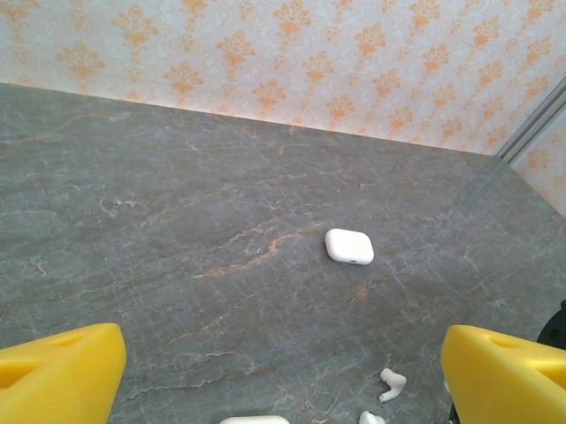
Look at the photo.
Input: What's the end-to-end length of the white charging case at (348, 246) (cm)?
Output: 6.0 cm
